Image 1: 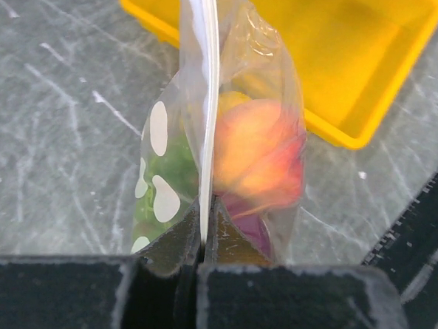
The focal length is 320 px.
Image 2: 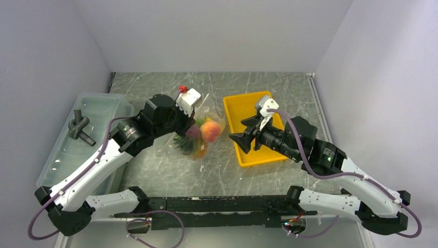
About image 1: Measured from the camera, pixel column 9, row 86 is 46.2 cm away.
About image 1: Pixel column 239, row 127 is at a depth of 17.6 cm.
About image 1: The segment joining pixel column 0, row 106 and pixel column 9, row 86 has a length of 3.3 cm.
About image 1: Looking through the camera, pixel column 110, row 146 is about 44.5 cm away.
